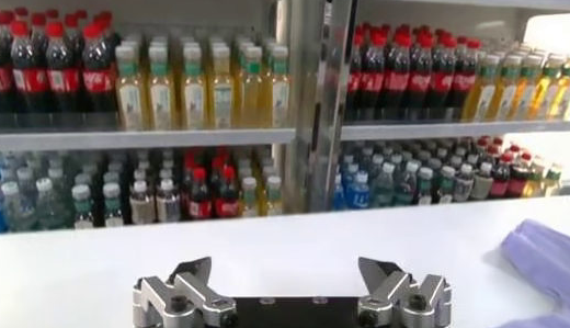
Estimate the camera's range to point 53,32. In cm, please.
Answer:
75 cm from the camera.
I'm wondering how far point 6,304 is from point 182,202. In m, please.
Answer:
Estimated: 0.70 m.
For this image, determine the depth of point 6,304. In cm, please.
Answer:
Its depth is about 28 cm.
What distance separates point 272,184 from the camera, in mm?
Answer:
Roughly 1002 mm from the viewpoint.
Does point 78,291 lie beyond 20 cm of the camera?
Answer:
yes
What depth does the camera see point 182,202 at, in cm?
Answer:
I'd say 98 cm.
